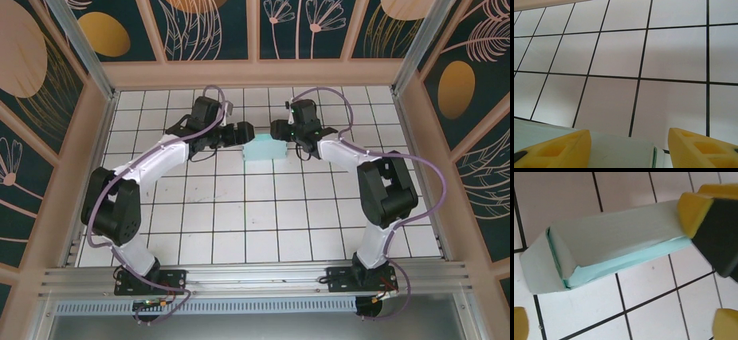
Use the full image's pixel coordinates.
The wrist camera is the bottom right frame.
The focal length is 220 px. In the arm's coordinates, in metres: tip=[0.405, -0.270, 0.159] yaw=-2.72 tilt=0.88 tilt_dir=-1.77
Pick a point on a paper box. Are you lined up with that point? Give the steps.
Paper box: at (607, 241)
Going straight down, the gripper lands at: (531, 300)
Gap right in the picture ≈ 0.012 m
Gap up in the picture ≈ 0.041 m
Picture right, in the arm's axes = (cos(yaw), sin(yaw)) = (cos(-2.72), sin(-2.72)) = (-0.912, -0.409)
Picture up, in the arm's axes = (-sin(yaw), cos(yaw)) = (0.409, -0.912)
Move = gap right × picture right + gap up × picture up = 0.012 × (-0.912, -0.409) + 0.041 × (0.409, -0.912) = (0.006, -0.042) m
New position = tip + move = (0.405, -0.270) + (0.006, -0.042) = (0.411, -0.312) m
Distance to move = √(0.006² + (-0.042)²) = 0.042 m
Lined up (within 0.02 m)? 0.042 ≥ 0.02, so no
